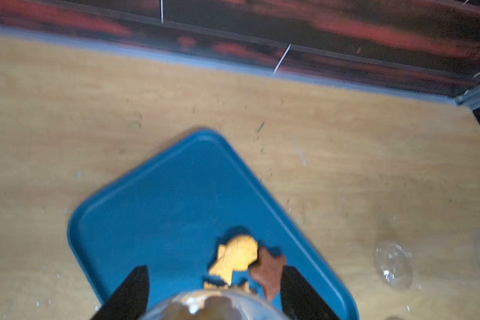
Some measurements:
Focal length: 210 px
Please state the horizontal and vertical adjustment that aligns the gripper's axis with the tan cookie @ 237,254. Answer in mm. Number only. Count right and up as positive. [31, -110]
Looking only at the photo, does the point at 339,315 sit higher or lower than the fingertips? Lower.
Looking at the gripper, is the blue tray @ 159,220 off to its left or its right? left
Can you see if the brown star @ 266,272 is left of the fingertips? No.
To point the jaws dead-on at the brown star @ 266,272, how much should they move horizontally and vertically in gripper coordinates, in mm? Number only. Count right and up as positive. [63, -124]
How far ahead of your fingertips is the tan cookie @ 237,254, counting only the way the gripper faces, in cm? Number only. 10.4
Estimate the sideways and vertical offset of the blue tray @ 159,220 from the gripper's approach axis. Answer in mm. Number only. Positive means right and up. [-62, -87]
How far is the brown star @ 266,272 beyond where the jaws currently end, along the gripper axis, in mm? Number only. 94
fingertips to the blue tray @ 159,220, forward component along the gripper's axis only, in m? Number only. 0.132
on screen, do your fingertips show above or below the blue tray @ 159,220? Below.
